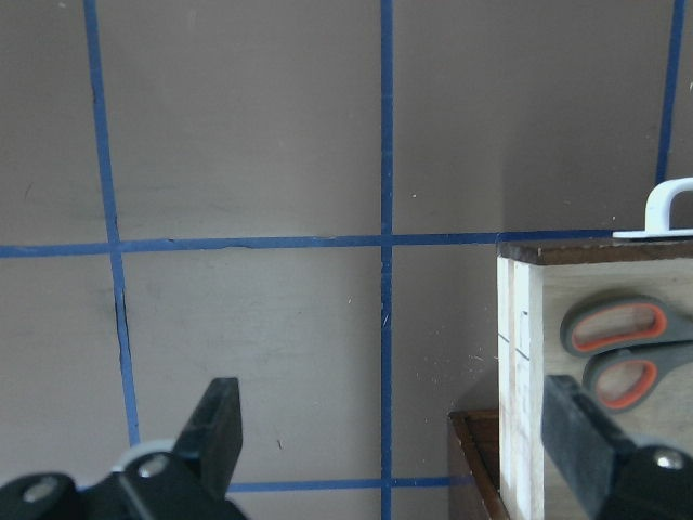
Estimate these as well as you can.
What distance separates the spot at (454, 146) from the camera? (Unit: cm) 43 centimetres
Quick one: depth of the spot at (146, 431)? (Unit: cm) 48 centimetres
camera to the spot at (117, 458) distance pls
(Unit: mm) 482 millimetres
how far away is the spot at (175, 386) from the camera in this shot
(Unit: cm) 47 centimetres
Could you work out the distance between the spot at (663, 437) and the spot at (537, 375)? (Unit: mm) 130 millimetres
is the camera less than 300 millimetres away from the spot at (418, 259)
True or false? false
